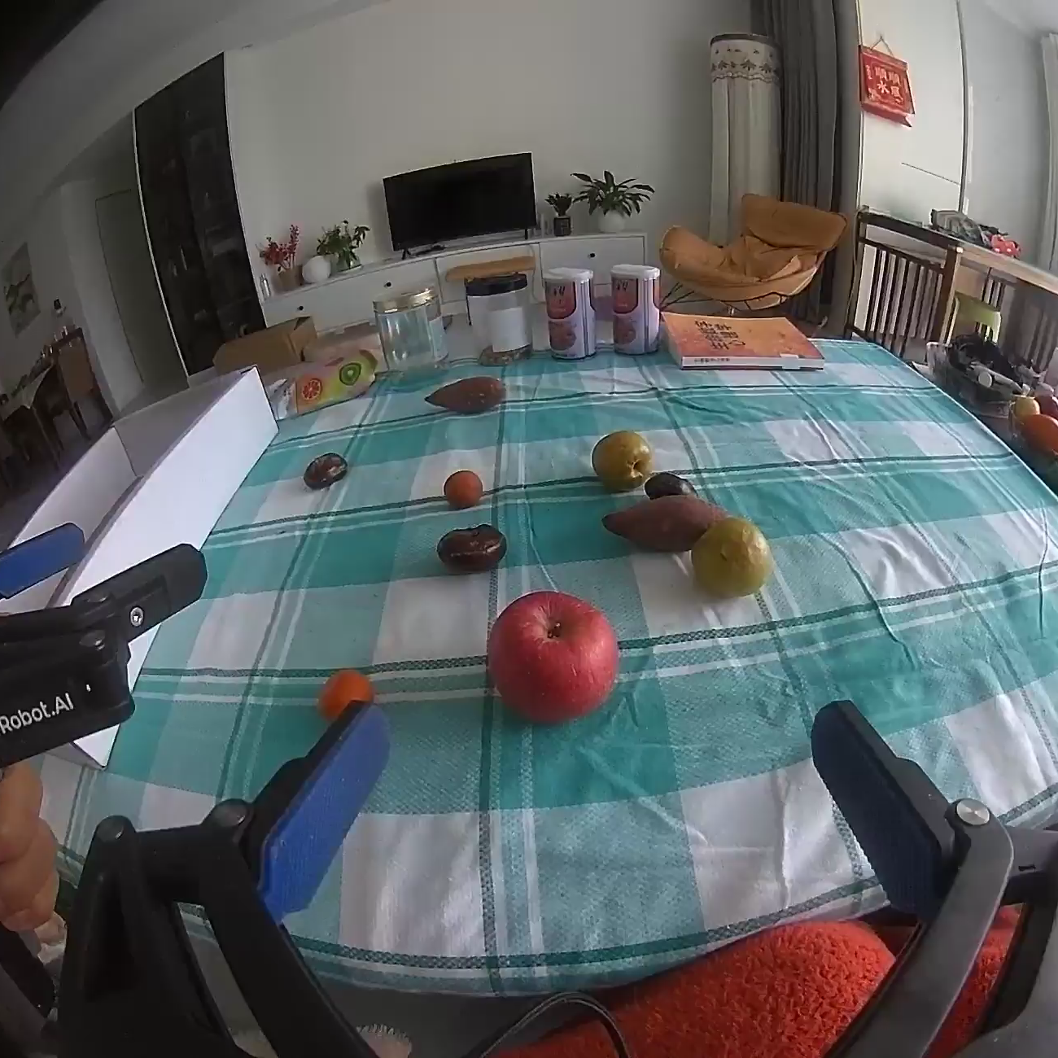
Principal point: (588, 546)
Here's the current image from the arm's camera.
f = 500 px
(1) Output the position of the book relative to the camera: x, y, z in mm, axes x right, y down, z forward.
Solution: (132, -295, 617)
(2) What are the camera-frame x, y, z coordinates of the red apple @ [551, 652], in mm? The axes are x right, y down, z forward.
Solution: (-22, 44, 234)
